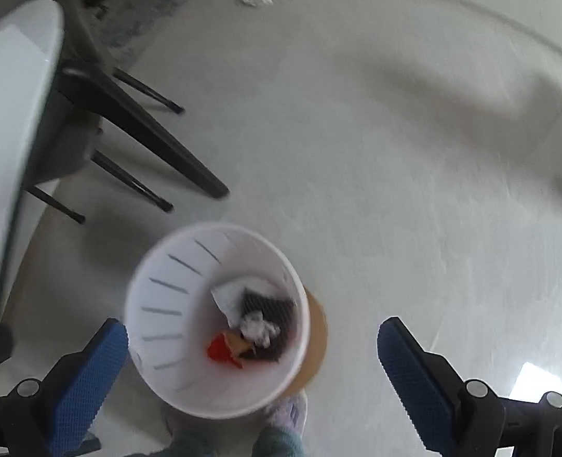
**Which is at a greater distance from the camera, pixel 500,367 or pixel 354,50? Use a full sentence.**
As for pixel 500,367 and pixel 354,50, the farther away is pixel 354,50.

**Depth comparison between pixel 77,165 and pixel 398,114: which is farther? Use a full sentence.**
Of pixel 77,165 and pixel 398,114, the one with the larger depth is pixel 398,114.

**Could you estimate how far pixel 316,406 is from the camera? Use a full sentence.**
The camera is separated from pixel 316,406 by 78.4 centimeters.

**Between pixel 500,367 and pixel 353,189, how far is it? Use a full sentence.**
From pixel 353,189 to pixel 500,367 it is 71.4 centimeters.

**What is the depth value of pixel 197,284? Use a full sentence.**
The camera sees pixel 197,284 at a depth of 52.3 centimeters.

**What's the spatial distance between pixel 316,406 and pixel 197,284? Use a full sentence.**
Pixel 316,406 and pixel 197,284 are 53.1 centimeters apart.

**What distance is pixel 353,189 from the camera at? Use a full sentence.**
Seen from the camera, pixel 353,189 lies at a depth of 94.6 centimeters.

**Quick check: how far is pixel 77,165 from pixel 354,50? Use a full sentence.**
Between pixel 77,165 and pixel 354,50, the distance is 106.3 centimeters.

